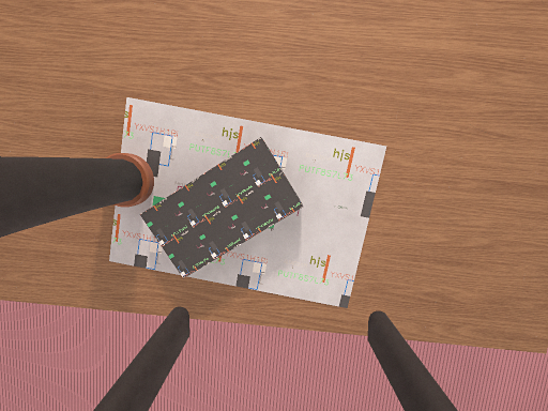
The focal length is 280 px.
approach-axis distance from fingertips to the box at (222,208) = 11 in
pre-approach gripper alignment for the box = left by 3 in; up by 1 in
end effector tip to the spot at (412,137) distance = 17 in
fingertip-to-spot at (374,208) displacement = right by 6 in; up by 1 in; forward by 13 in
fingertip-to-spot at (121,225) distance = 18 in
